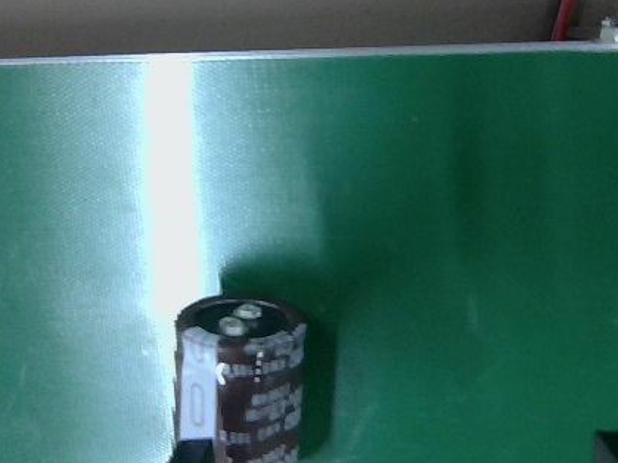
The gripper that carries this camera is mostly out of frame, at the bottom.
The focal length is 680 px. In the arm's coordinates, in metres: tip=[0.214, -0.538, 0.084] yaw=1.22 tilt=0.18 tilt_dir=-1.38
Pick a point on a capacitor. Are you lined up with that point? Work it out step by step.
Capacitor: pixel (238, 351)
Where the gripper would land: (405, 421)
Error right in the image: about -0.035 m
Error up in the image: about 0.028 m
Image right, in the arm's axes = (cos(yaw), sin(yaw)) = (cos(1.22), sin(1.22)) = (0.344, 0.939)
Image up, in the arm's axes = (-sin(yaw), cos(yaw)) = (-0.939, 0.344)
Move = error right * image right + error up * image up = -0.035 * (0.344, 0.939) + 0.028 * (-0.939, 0.344) = (-0.038, -0.023) m
Target = tip + move = (0.214, -0.538) + (-0.038, -0.023) = (0.176, -0.561) m
Length of the move = sqrt((-0.038)^2 + (-0.023)^2) = 0.044 m
Lined up (within 0.02 m)? 0.044 >= 0.02, so no
